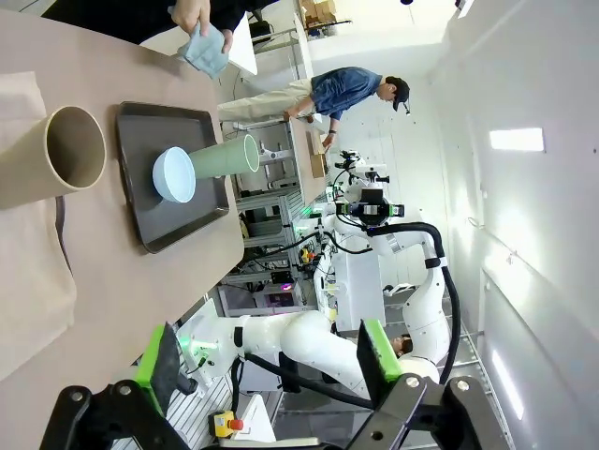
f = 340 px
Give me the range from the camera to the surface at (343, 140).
516.4 centimeters

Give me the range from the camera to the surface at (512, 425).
246.3 centimeters

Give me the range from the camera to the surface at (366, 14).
405.8 centimeters

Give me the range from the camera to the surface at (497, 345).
314.4 centimeters

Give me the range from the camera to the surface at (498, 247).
321.0 centimeters

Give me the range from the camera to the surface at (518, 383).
251.2 centimeters

